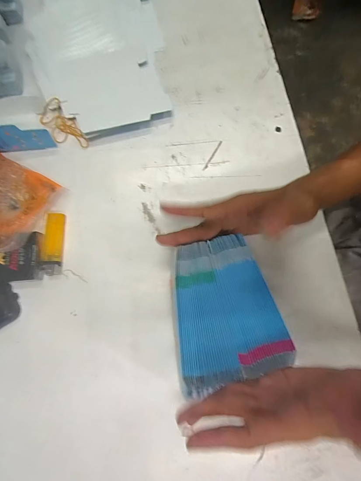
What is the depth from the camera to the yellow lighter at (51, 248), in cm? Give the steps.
Edge pixels: (55, 212), (49, 276)
Real span across the view ≈ 8.3 cm
Span in pixels = √((55 − 49)² + (276 − 212)²) = 64 px
Focal length ≈ 250 px
Distance from the camera = focal length × real span ÷ span in pixels = 250 × 8.3 ÷ 64 = 32.4 cm
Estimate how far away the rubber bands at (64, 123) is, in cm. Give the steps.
Edge pixels: (47, 100), (86, 148)
Real span across the view ≈ 9.0 cm
Span in pixels = √((86 − 47)² + (148 − 100)²) = 62 px
Distance from the camera = focal length × real span ÷ span in pixels = 250 × 9.0 ÷ 62 = 36.3 cm
